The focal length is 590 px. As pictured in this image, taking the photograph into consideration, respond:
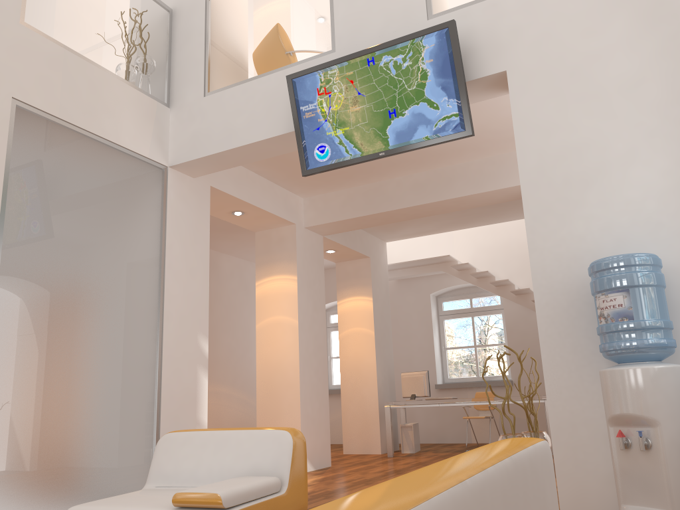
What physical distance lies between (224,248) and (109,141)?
512 centimetres

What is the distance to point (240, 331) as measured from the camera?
10.5 metres

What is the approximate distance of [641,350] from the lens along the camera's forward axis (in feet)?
9.92

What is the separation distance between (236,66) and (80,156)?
1631 millimetres

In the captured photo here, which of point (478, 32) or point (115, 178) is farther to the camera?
point (115, 178)

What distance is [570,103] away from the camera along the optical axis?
387 centimetres

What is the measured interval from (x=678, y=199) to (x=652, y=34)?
1.10m

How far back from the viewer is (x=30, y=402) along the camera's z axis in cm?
400

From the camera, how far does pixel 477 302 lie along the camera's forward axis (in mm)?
12513

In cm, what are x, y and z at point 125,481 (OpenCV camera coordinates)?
(-167, 177, 460)

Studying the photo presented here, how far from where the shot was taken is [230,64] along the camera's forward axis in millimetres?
5445

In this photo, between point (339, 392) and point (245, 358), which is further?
point (339, 392)

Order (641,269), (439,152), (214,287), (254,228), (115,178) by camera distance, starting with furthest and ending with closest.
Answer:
(214,287)
(254,228)
(439,152)
(115,178)
(641,269)

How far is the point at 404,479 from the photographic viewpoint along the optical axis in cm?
95

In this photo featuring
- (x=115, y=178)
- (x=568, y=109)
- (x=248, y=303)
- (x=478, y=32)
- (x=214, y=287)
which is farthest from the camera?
(x=248, y=303)

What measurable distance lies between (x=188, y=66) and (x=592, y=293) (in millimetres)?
4251

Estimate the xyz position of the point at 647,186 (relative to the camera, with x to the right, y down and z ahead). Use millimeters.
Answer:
(1859, -411, 3557)

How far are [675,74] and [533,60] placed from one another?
0.88 metres

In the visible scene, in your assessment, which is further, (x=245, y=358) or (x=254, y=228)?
(x=245, y=358)

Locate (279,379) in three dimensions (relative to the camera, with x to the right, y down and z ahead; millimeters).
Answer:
(-737, 1511, 7145)

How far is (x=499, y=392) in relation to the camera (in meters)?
9.91

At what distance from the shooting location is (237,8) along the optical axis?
555cm

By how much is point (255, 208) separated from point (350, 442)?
415 cm
